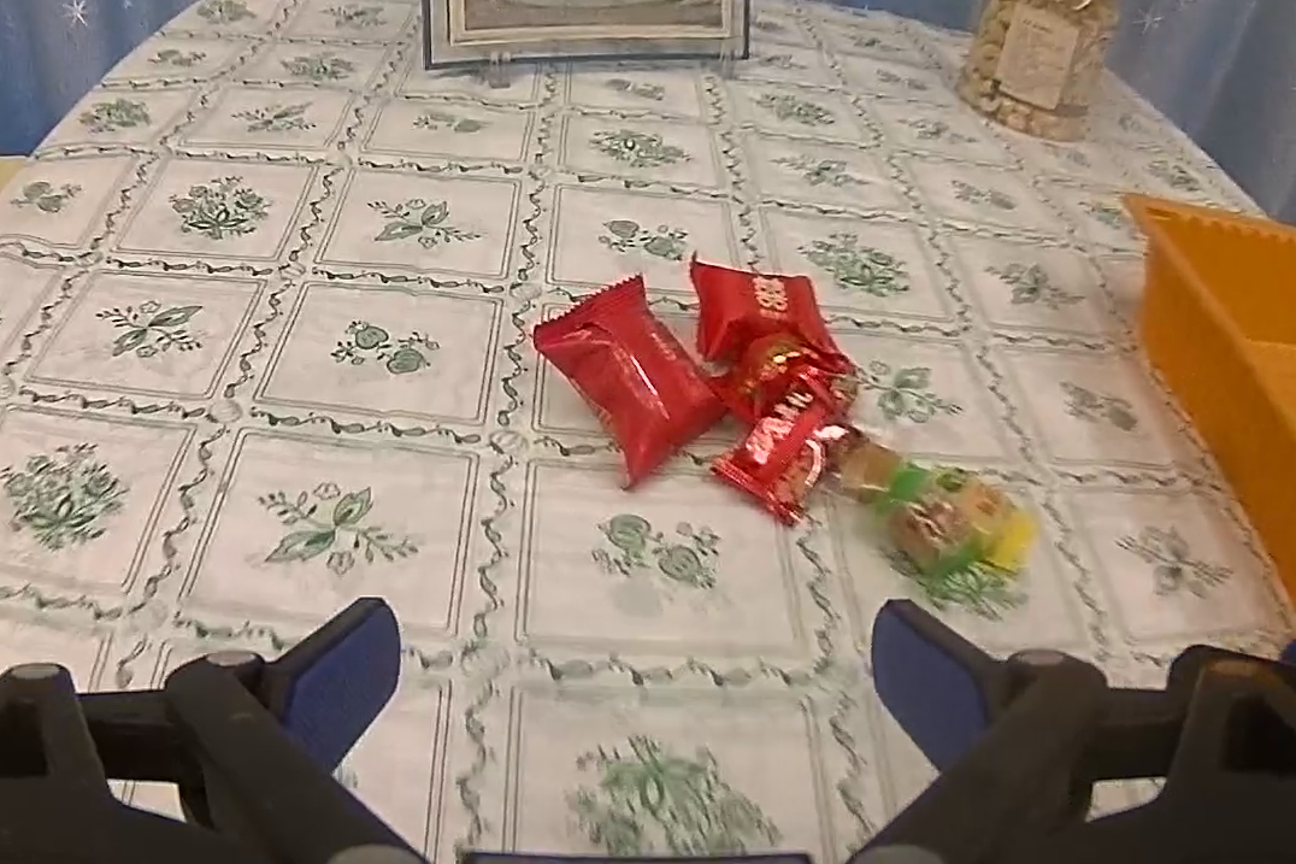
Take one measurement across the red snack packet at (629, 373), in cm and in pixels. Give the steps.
True size ≈ 6.1 cm
Edges: (581, 301), (679, 448)
Size in the image = √((679 − 581)² + (448 − 301)²) = 177 px
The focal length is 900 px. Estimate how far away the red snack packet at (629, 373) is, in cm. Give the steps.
Distance from the camera = focal length × true size ÷ size in the image = 900 × 6.1 ÷ 177 = 31.0 cm
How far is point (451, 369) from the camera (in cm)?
32.9
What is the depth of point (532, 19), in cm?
51.4
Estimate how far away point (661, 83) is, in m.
0.549
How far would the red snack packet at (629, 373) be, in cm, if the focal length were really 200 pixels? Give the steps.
Distance from the camera = focal length × true size ÷ size in the image = 200 × 6.1 ÷ 177 = 6.9 cm
